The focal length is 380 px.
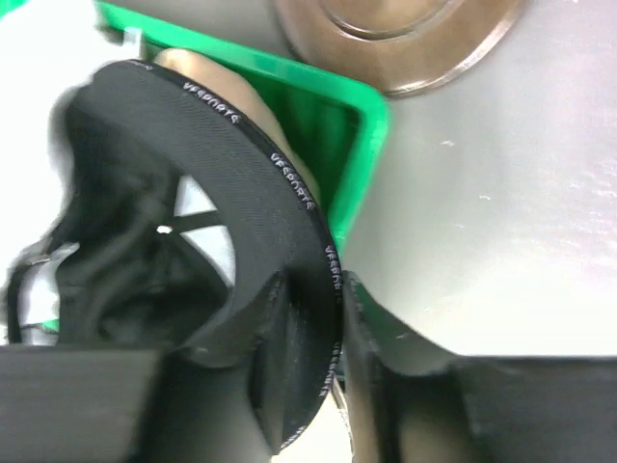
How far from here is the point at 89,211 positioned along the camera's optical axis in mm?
230

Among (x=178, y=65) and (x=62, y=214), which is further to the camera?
(x=62, y=214)

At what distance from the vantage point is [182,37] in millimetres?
205

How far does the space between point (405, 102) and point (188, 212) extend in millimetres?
161

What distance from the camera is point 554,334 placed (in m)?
0.234

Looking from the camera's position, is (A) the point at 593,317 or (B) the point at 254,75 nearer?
(B) the point at 254,75

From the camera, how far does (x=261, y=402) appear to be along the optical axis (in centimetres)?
7.3

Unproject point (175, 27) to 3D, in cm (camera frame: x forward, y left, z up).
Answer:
(20.5, 7.6, 11.2)

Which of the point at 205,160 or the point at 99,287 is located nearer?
the point at 205,160

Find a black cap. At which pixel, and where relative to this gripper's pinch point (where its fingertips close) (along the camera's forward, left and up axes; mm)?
(202,183), offset (-14, 41, 37)

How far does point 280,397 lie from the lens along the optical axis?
103 millimetres

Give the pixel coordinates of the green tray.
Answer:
(359, 135)

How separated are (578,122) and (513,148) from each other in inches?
1.34

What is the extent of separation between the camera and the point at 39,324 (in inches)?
9.45

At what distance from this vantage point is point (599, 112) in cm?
20.1

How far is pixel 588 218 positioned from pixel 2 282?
1.152 ft

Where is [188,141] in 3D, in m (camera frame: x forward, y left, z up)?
(0.129, 0.043, 0.031)

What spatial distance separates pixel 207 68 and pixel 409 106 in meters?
0.120

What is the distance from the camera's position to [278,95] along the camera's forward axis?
22.4cm
